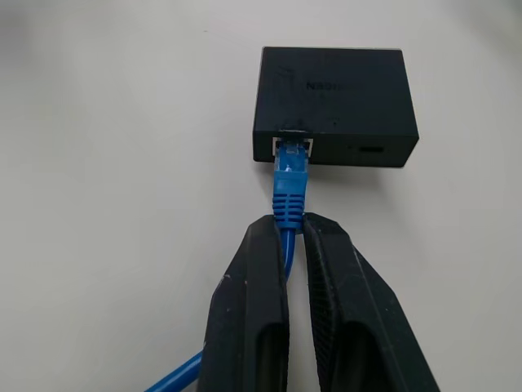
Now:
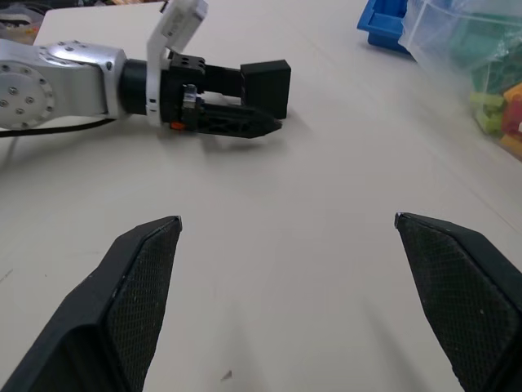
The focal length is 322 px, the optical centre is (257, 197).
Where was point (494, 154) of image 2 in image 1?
out of view
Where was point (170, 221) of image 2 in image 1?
on the gripper
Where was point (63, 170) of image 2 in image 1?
out of view
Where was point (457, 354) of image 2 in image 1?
on the gripper
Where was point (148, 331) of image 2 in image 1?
on the gripper
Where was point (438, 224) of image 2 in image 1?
on the gripper
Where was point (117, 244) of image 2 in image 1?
on the gripper
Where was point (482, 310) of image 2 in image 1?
on the gripper
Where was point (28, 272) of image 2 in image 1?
out of view
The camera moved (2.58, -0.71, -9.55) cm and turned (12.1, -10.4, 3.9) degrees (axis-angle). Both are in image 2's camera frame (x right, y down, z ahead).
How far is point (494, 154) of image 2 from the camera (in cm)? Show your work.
In image 1: out of view, so can't triangulate
Depth ≈ 31.6 cm
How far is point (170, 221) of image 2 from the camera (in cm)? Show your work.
In image 1: it moves with the camera, so can't triangulate
Depth ≈ 9.5 cm
